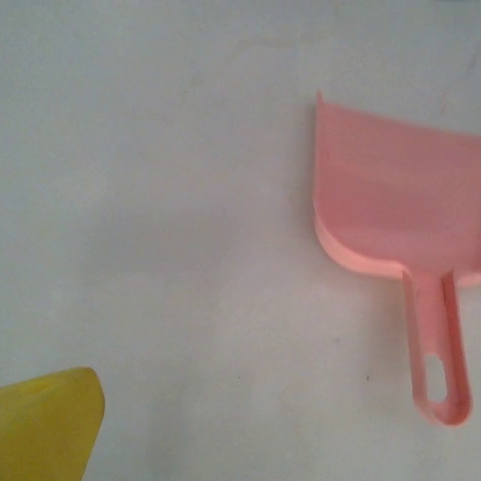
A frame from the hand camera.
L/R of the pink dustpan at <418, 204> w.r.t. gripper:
right
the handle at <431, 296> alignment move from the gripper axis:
7.5 cm to the right and 5.2 cm down
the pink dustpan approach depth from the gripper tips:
18.3 cm
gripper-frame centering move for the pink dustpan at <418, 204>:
8.2 cm to the right and 2.3 cm down
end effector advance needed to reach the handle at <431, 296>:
11.7 cm
